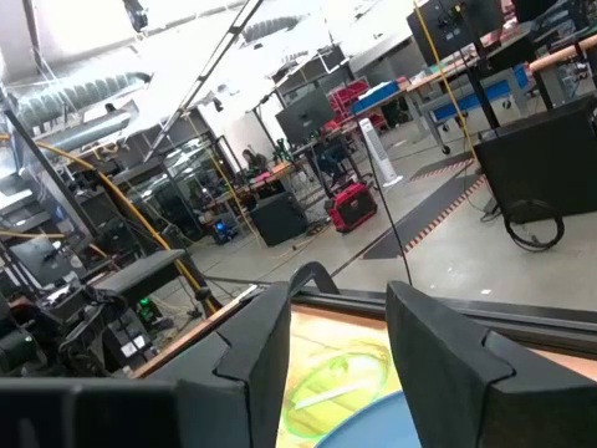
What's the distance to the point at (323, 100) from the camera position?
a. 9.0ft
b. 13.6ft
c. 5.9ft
b
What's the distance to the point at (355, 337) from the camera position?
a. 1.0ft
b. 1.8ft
b
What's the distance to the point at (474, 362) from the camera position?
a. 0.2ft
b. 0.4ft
a
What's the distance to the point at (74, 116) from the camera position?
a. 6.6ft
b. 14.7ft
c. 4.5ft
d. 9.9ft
b
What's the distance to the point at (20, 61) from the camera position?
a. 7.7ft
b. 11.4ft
b
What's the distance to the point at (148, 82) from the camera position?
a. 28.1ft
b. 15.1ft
b
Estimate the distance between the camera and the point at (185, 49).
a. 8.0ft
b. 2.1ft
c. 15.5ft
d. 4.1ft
c
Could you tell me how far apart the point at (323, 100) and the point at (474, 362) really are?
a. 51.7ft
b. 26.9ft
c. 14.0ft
c
